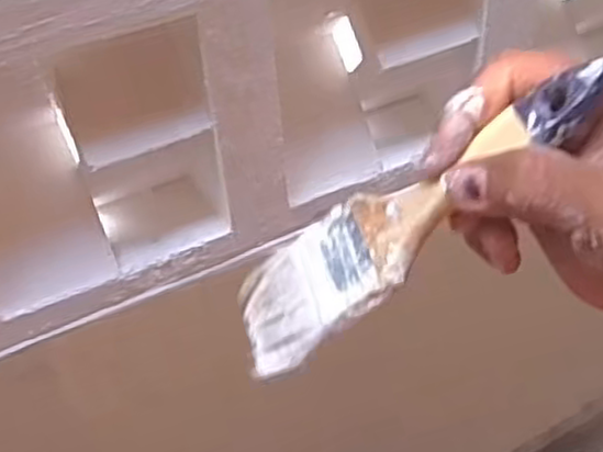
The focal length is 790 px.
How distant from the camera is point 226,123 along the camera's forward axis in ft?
1.60

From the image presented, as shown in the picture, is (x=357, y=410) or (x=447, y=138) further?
(x=357, y=410)

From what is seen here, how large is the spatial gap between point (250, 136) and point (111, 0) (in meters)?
0.13

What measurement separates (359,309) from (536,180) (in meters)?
0.09

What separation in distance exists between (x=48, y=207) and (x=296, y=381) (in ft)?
1.53

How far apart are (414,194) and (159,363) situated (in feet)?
1.93

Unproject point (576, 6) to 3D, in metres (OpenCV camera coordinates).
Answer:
(0.220, -0.177, 0.632)

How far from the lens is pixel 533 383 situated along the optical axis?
0.95m

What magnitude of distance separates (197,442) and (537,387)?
1.353 ft

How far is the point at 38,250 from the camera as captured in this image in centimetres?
50.3

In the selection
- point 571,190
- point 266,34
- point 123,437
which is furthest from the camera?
point 123,437

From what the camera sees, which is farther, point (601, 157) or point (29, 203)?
point (29, 203)

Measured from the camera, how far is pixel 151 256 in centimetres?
52.6

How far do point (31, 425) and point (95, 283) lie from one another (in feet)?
1.05

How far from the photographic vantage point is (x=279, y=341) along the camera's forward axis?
345mm

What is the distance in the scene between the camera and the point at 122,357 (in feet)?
2.71

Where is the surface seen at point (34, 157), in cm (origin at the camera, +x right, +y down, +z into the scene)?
(-16.7, -4.3, 49.6)

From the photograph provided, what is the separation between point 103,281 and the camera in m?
0.51

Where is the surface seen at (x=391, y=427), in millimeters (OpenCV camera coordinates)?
(105, 236, 925)

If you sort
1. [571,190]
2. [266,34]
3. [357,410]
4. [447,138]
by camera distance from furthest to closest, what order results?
1. [357,410]
2. [266,34]
3. [447,138]
4. [571,190]

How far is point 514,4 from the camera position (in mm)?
539

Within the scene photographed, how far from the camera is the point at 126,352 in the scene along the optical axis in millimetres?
829

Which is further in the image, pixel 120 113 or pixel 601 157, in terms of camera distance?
pixel 120 113
